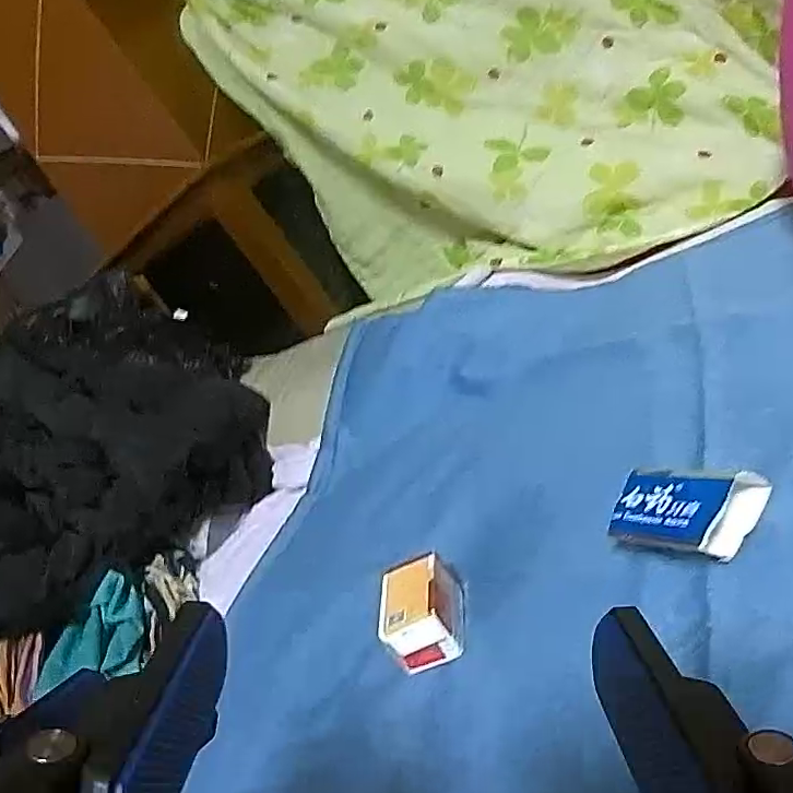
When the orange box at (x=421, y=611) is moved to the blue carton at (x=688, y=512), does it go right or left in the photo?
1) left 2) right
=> 2) right
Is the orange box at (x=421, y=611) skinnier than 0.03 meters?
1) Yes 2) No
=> 2) No
